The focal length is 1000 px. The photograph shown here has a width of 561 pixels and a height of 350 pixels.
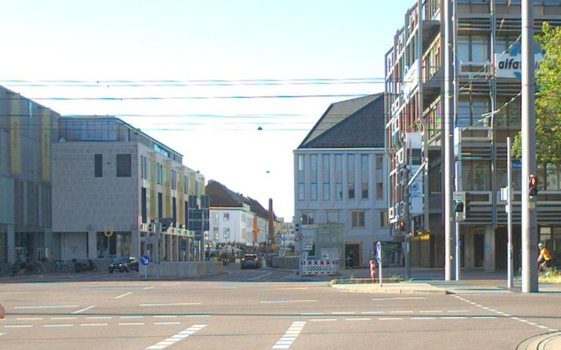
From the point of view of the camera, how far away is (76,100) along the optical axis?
1479 inches

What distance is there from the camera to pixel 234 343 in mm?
15831

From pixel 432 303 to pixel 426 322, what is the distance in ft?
18.6

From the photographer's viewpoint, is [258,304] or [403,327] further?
[258,304]

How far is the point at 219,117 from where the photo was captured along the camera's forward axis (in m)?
34.3

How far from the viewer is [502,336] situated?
1652cm

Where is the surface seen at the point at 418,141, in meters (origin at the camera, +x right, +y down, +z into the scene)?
(9.18, -2.18, 66.71)

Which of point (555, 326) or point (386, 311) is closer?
point (555, 326)

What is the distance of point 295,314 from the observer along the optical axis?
2204cm

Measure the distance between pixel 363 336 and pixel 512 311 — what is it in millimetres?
6716

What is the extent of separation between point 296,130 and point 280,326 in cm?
1902

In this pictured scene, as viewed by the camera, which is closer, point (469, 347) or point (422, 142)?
point (469, 347)

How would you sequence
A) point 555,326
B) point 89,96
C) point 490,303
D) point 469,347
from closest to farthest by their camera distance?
point 469,347 < point 555,326 < point 490,303 < point 89,96

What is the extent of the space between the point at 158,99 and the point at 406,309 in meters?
17.0

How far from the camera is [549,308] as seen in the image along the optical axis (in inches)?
901

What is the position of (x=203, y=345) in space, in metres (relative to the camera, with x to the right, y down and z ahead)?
(-1.18, 2.49, 15.50)

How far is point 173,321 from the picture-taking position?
66.9 ft

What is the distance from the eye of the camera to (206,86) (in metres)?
34.8

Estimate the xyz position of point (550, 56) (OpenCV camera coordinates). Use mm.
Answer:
(17633, -7454, 64884)

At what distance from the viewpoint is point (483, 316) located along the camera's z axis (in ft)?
68.6

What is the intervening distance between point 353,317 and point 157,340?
5.57 m

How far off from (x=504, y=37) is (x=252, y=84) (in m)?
36.4

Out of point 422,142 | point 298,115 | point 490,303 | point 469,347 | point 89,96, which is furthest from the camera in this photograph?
point 422,142
